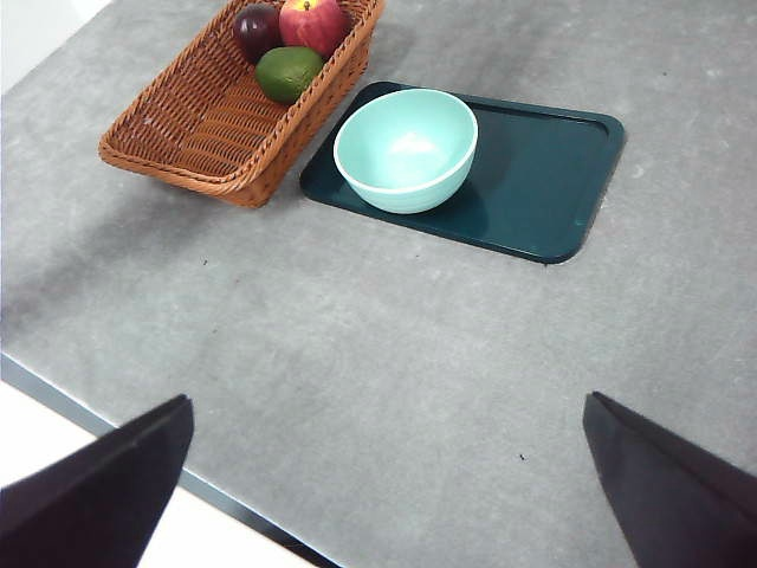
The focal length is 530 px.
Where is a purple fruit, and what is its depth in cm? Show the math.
Location: (256, 23)
Edge pixels: (233, 35), (278, 31)
Apparent size = sqrt((278 - 233)^2 + (35 - 31)^2) = 45 px
Physical size ≈ 5.1 cm
Depth = focal length * physical size / apparent size = 530 * 5.1 / 45 = 60.1 cm
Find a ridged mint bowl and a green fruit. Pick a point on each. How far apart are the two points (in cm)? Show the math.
Ridged mint bowl: pixel (406, 147), depth ≈ 49.0 cm
Green fruit: pixel (285, 71), depth ≈ 52.5 cm
Offset across the image ≈ 14.3 cm
Depth offset = 52.5 - 49.0 = 3.5 cm
Distance = sqrt(offset across the image^2 + depth offset^2) = sqrt(14.3^2 + 3.5^2) = 14.7 cm
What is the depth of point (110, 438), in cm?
9.9
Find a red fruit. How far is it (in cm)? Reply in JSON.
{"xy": [316, 24], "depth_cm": 53.7}
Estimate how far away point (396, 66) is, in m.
0.585
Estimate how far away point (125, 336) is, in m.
0.461
